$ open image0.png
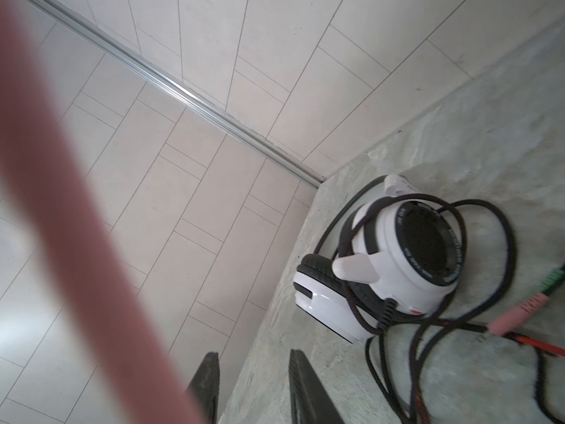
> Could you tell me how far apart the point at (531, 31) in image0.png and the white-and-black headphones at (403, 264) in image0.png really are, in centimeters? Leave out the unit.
32.6
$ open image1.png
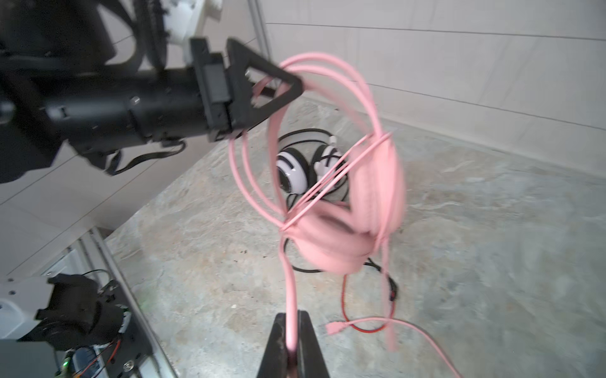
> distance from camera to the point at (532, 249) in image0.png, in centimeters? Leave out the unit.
19.2
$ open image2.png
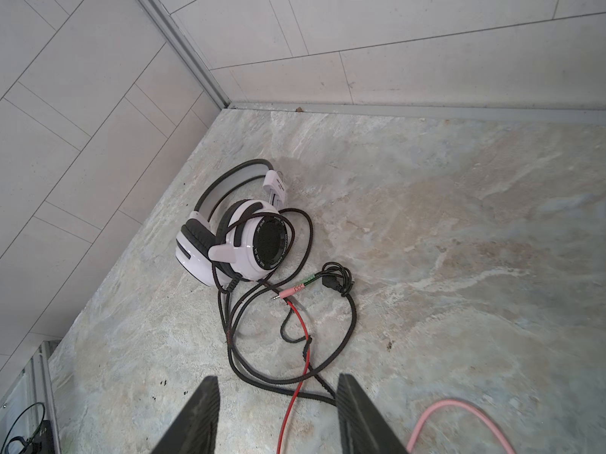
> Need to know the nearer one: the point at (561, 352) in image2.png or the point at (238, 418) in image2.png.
point at (561, 352) in image2.png
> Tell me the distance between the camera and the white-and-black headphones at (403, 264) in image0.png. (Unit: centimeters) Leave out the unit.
18.6
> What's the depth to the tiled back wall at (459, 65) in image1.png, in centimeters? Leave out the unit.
44.5
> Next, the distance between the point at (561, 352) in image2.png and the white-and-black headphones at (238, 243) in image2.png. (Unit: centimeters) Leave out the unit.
29.4
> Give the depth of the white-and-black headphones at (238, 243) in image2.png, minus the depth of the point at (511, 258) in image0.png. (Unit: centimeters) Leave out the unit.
9.5
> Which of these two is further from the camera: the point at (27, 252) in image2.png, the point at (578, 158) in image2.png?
point at (27, 252) in image2.png
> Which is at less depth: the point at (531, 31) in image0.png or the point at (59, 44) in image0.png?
point at (531, 31) in image0.png
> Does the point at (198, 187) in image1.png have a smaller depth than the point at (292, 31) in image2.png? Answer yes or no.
no
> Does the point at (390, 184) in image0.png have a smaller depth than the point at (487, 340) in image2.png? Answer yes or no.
no
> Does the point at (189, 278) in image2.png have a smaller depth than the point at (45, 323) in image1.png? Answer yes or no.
no
